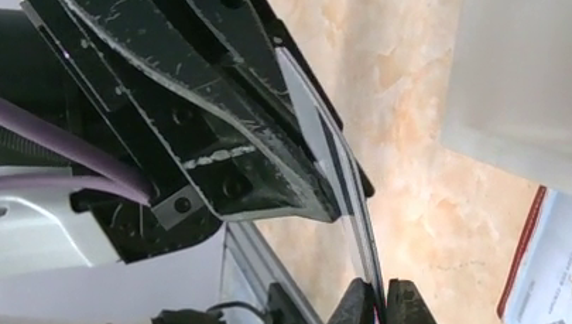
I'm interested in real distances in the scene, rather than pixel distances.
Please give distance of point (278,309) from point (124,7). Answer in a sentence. In the real scene, point (278,309) and point (124,7) are separated by 48.0cm, point to point.
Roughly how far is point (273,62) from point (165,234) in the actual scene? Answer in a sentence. The real-world distance between point (273,62) and point (165,234) is approximately 19.4cm.
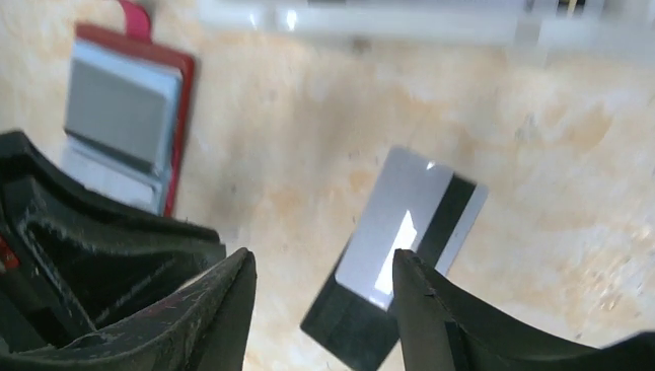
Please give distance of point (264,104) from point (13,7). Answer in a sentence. In the real scene, point (264,104) and point (13,7) are separated by 23.1cm, point to point.
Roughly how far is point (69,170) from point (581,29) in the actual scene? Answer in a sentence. The real-world distance between point (69,170) and point (581,29) is approximately 33.4cm.
